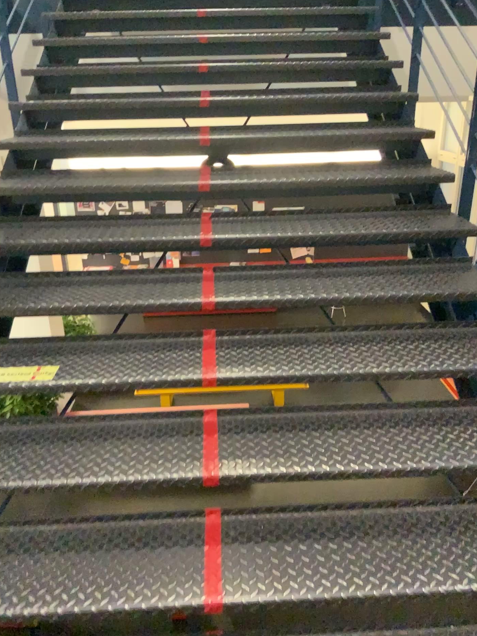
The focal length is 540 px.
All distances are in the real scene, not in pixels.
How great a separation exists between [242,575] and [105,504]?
1.61ft

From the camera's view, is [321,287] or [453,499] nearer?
[453,499]

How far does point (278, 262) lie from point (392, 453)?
944 mm

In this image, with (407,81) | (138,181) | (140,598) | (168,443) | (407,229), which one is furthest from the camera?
(407,81)

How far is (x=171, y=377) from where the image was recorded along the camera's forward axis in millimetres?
1851

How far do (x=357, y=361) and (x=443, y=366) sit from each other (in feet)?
0.98

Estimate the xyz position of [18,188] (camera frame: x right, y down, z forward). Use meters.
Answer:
(-1.01, -0.59, 2.48)

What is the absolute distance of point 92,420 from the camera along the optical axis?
1884 millimetres

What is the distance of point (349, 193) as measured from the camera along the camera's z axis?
8.41ft

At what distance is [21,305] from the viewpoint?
221 centimetres

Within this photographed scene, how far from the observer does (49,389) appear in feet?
6.10

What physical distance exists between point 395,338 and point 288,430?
0.56m

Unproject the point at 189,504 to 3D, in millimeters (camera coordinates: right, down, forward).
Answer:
(-154, 581, 1695)

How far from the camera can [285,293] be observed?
84.5 inches

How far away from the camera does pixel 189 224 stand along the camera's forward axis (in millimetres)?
2388

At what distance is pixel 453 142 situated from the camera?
258 cm

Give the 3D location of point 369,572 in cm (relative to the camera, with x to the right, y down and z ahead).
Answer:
(36, 70, 148)

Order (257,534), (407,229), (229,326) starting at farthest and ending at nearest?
(407,229), (229,326), (257,534)

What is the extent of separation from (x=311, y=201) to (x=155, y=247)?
30.3 inches

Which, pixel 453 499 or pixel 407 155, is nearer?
pixel 453 499

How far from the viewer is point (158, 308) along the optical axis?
7.10 ft

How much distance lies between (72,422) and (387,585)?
1120 mm

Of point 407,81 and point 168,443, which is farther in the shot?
point 407,81
